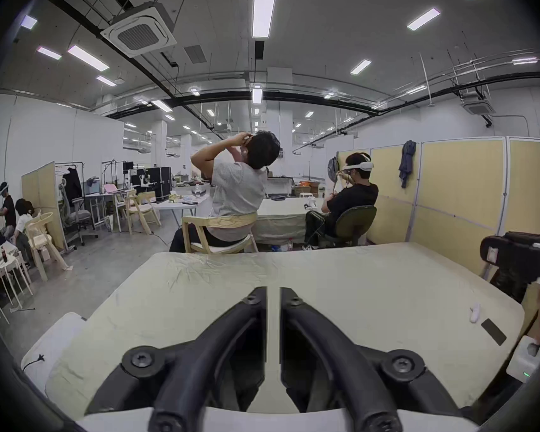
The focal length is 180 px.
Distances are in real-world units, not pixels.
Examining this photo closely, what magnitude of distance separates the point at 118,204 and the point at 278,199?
3025 millimetres

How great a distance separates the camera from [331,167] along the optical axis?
3.14m

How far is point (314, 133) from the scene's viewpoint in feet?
26.34

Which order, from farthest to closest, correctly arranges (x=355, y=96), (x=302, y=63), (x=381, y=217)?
(x=355, y=96) → (x=302, y=63) → (x=381, y=217)

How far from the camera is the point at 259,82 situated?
18.105 ft

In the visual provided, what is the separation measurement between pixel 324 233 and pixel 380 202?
106.1 cm

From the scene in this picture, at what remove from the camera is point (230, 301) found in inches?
26.46

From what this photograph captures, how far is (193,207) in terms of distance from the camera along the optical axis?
4.879ft

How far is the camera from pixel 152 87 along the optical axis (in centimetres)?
446.3

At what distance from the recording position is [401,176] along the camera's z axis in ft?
5.33

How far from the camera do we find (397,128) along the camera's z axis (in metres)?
6.49

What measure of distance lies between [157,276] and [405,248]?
5.288 feet

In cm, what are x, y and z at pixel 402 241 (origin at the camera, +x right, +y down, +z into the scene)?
(148.0, 29.6, 164.4)

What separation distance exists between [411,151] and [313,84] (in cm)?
684.2

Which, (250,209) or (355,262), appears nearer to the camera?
(355,262)

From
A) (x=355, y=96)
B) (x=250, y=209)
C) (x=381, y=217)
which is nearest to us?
(x=250, y=209)

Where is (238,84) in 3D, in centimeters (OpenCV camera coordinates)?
(-119.0, -476.1, 534.7)

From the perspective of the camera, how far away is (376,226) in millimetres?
2178

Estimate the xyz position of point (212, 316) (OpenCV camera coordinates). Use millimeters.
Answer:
(-214, 374, 587)

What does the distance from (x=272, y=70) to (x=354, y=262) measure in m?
7.40

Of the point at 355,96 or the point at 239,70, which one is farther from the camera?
the point at 355,96

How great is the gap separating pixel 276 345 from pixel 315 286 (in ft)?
1.19

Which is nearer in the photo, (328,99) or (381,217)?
(381,217)
